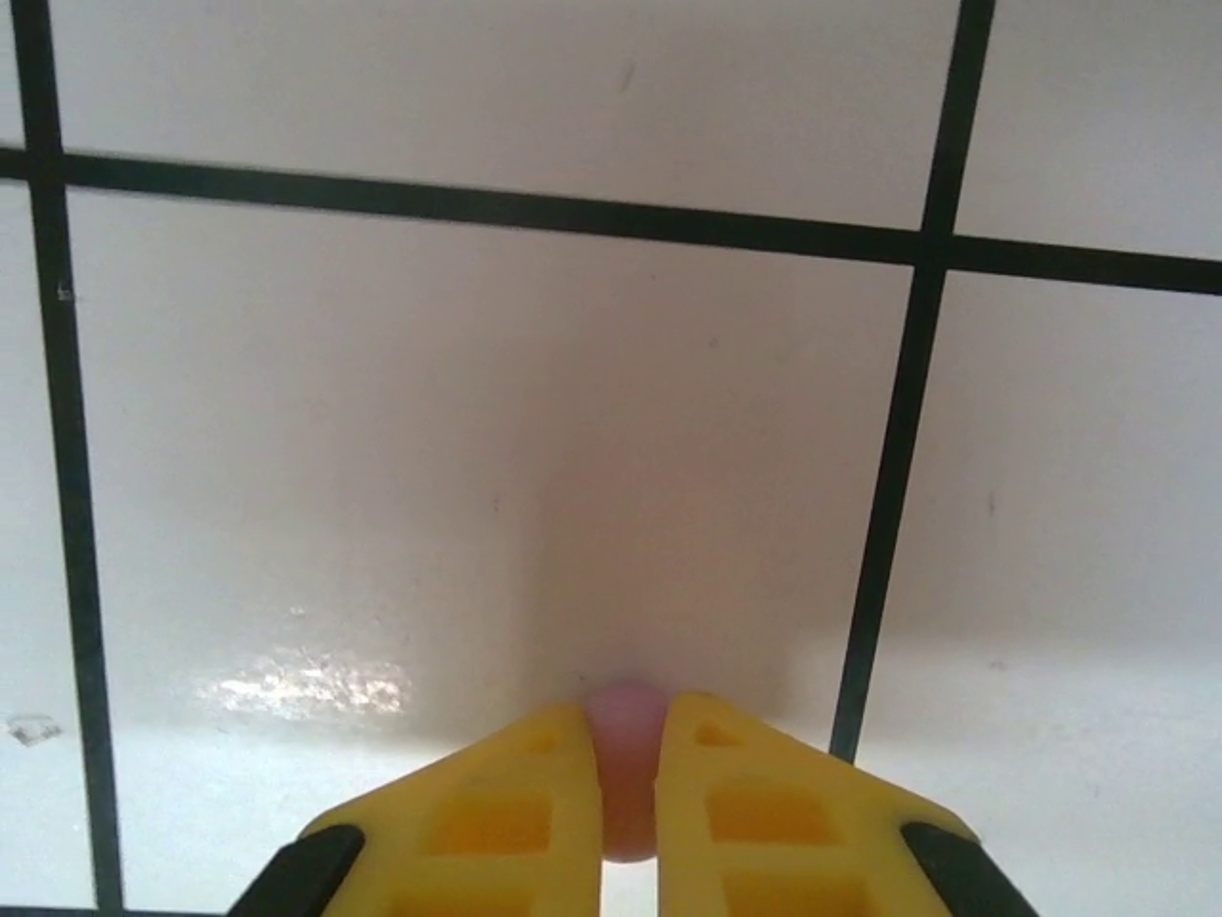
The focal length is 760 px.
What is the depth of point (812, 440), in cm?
9.2
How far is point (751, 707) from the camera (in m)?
0.101
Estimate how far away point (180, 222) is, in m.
0.083
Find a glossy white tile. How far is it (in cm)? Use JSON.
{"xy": [774, 106], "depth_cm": 8.3}
